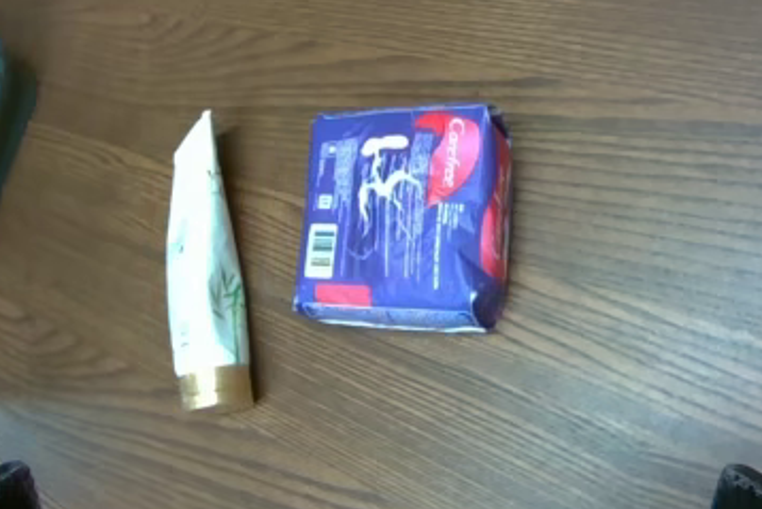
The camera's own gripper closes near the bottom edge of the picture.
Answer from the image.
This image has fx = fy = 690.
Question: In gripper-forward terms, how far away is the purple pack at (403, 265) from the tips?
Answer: about 28.1 cm

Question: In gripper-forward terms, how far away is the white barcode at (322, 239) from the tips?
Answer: about 31.4 cm

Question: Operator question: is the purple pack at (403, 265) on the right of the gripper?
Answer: yes

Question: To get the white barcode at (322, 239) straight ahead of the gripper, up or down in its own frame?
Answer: down

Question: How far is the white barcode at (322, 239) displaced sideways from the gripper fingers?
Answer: 3.1 cm to the left

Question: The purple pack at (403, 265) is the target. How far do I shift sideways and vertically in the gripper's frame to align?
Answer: 1.7 cm to the right / 10.1 cm down

